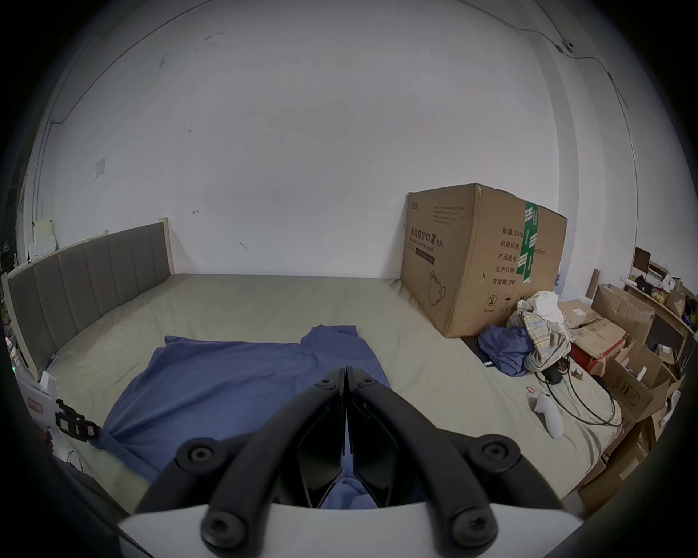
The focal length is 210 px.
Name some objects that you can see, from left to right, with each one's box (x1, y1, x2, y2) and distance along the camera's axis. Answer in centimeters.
- large cardboard box: [401, 184, 566, 337]; 53.2 cm
- dark blue cloth: [478, 324, 535, 376]; 46.4 cm

